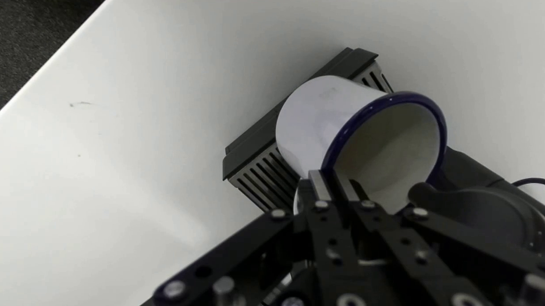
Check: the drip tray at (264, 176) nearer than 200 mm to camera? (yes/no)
No.
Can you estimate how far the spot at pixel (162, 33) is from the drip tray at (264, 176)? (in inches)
~6.4 in.
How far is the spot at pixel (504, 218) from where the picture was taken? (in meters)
~0.143 m.
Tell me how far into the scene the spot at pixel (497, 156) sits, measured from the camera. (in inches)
~15.6 in.
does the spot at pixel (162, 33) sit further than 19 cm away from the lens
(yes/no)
Yes.
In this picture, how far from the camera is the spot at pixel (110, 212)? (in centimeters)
~35.5 cm.
